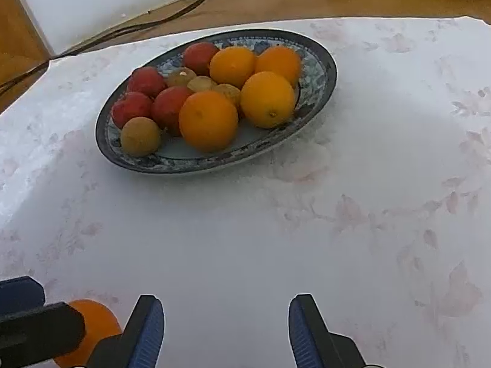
how wide the orange at column 208, row 117 is? -> 3.5 cm.
Compare the blue patterned plate with the orange at column 208, row 117: which one is closer to the camera? -> The orange.
how far is the orange at column 208, row 117 from the blue patterned plate at column 316, row 85 in real life -> 8.4 cm.
